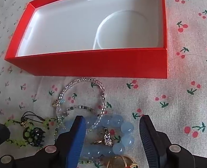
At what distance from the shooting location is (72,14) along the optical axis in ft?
0.545

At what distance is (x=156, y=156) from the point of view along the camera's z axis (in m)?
0.073

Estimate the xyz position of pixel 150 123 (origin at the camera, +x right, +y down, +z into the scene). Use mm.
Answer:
(31, 27, 100)

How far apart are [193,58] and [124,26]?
2.92 inches

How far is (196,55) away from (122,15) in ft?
0.274

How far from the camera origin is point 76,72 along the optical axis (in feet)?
0.544

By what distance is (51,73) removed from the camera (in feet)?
0.603

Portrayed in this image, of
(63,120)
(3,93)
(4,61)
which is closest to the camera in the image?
(63,120)

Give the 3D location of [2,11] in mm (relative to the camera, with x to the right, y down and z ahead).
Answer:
(-311, -214, 364)

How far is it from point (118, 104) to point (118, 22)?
0.080 meters

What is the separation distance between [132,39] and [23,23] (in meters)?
0.150

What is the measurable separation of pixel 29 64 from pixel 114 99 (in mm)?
104

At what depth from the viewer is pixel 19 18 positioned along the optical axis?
0.281 m

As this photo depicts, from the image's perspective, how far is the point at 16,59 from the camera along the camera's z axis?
15.7 centimetres

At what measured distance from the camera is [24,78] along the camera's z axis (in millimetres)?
212

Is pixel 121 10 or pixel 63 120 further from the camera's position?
pixel 63 120

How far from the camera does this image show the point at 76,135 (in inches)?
3.66

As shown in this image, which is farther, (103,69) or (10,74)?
(10,74)

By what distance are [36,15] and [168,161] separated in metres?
0.223

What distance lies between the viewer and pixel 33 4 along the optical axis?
0.608ft

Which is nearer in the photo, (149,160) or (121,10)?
(149,160)

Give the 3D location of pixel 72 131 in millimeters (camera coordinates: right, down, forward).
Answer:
(-20, 31, 98)

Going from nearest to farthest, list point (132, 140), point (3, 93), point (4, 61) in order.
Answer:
1. point (132, 140)
2. point (3, 93)
3. point (4, 61)
